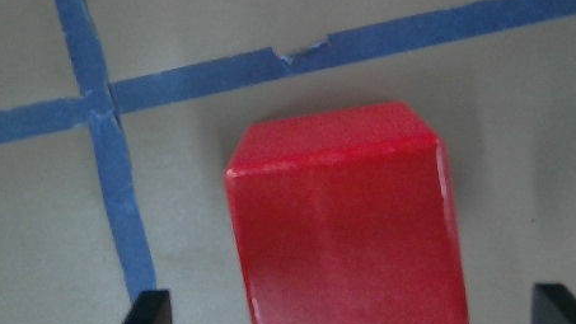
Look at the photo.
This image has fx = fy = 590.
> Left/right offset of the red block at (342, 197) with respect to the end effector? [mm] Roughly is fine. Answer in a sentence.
In the left-right direction, the red block at (342, 197) is displaced from the claw by 3 millimeters to the left.
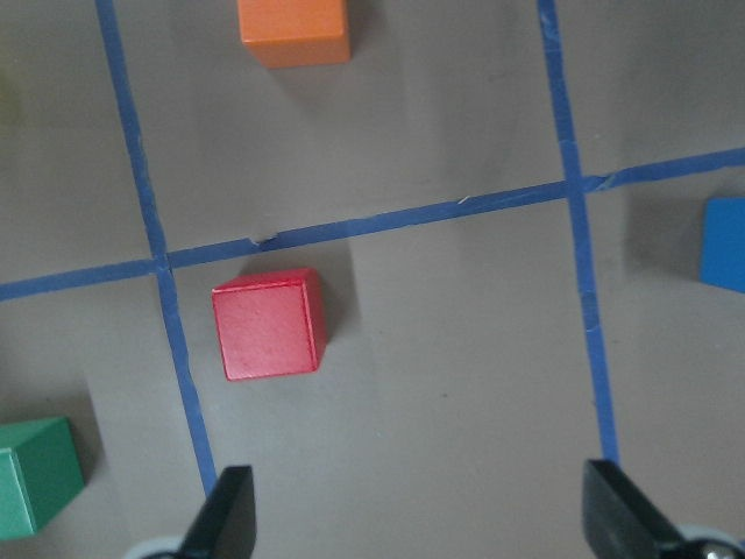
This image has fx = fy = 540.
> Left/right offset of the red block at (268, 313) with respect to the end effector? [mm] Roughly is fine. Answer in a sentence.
In the left-right direction, the red block at (268, 313) is displaced from the claw by 65 millimeters to the left.
